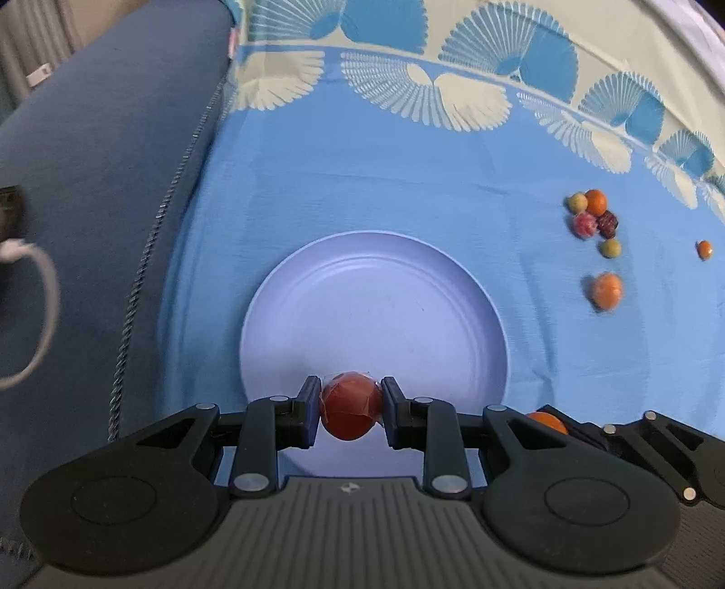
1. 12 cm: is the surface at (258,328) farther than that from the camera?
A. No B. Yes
B.
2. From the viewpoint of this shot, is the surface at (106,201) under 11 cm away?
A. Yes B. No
B.
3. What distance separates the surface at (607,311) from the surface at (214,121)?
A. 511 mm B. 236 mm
A.
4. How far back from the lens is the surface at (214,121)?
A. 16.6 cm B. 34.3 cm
B.
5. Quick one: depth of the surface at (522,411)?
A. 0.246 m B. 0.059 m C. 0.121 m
A.
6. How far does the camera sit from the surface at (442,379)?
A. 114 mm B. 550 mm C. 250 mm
C.
